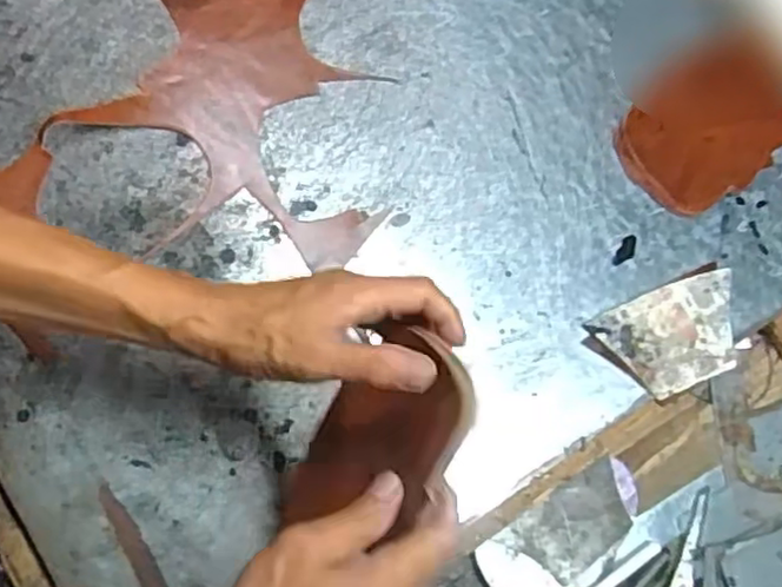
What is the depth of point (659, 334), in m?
0.55
